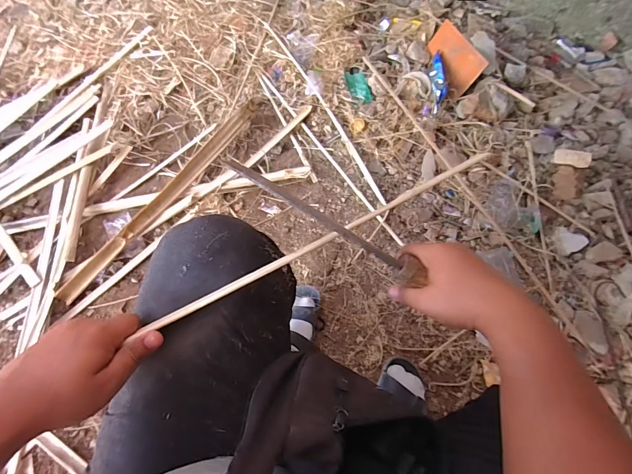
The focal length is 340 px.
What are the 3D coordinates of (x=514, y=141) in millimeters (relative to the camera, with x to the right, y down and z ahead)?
(546, -264, 932)

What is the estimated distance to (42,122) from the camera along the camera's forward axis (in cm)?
100.4

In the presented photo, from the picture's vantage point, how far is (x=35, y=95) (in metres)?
1.051

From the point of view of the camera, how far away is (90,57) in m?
1.050

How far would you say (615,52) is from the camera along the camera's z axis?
3.486 ft

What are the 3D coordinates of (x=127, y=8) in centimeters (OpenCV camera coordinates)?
(-63.4, -76.7, 113.7)

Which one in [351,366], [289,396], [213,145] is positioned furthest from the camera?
[213,145]

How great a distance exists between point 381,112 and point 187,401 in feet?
2.876

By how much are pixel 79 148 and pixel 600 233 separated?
1.383 m

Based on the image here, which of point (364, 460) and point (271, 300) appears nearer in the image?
point (364, 460)

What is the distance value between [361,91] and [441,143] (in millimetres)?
275

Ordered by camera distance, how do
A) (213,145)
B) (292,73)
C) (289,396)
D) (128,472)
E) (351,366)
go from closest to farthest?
(289,396) < (128,472) < (351,366) < (213,145) < (292,73)

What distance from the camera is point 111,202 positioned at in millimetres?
909

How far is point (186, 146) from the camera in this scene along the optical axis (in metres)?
0.955

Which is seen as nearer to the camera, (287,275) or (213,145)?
(287,275)

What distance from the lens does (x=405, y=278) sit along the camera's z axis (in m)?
0.356

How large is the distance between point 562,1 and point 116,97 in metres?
1.421

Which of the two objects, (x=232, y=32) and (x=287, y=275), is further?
(x=232, y=32)

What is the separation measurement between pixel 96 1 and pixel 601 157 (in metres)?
1.673

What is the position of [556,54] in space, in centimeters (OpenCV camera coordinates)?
(78.2, -59.5, 109.9)

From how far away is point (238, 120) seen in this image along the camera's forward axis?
930mm

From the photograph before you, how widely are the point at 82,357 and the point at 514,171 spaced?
3.253 ft

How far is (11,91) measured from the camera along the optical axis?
1.080 metres
